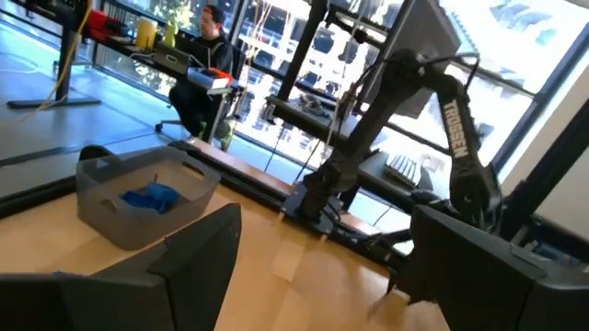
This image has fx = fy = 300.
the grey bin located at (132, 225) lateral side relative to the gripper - Left.
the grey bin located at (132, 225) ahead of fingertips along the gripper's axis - 10.5 inches.
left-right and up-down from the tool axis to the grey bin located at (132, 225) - 9.6 inches left / 6.5 inches down.
